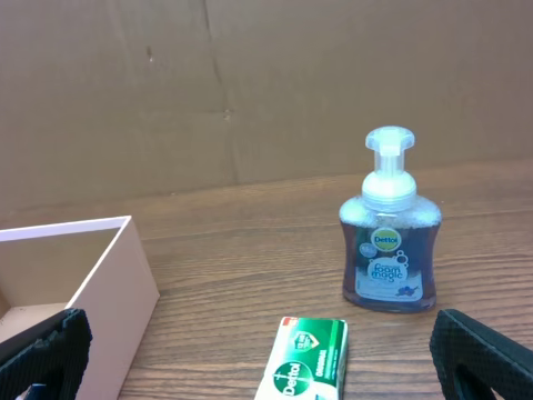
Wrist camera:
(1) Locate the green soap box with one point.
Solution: [305, 359]
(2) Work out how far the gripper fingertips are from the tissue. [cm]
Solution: Not in frame
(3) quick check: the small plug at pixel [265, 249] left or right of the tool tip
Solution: Not visible
